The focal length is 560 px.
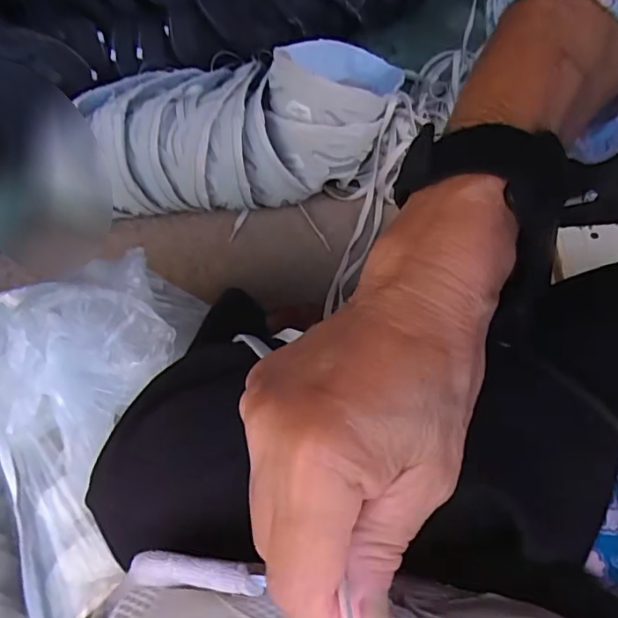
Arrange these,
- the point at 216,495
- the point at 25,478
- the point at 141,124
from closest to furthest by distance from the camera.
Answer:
the point at 216,495 < the point at 25,478 < the point at 141,124

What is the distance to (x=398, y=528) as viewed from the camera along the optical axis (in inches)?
6.73

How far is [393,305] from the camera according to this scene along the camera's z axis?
184 millimetres

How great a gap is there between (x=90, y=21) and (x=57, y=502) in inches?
21.46

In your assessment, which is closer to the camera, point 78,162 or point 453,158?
point 453,158

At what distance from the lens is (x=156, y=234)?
68.6 cm

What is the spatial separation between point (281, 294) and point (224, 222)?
11.6cm

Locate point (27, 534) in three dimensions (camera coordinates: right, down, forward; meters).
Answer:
(-0.208, 0.167, 0.416)

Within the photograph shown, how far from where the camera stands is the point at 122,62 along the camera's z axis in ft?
2.246

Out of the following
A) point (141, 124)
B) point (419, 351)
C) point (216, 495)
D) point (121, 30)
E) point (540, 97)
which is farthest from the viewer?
point (121, 30)

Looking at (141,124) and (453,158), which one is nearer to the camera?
(453,158)

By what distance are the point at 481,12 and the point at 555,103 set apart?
53.3cm

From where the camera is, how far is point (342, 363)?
17.4 cm

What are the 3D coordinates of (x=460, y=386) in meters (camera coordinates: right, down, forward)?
(0.047, 0.024, 0.174)

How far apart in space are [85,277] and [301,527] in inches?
15.38

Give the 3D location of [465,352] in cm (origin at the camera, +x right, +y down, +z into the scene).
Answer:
(4.9, 1.4, 17.7)

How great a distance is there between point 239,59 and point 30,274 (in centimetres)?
35.7

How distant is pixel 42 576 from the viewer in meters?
0.412

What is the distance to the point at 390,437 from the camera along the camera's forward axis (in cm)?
16.1

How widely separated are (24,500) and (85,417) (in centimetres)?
10.9

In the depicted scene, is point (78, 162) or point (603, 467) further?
point (78, 162)

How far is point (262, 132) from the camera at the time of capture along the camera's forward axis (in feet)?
1.995

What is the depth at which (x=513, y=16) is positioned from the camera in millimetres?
224
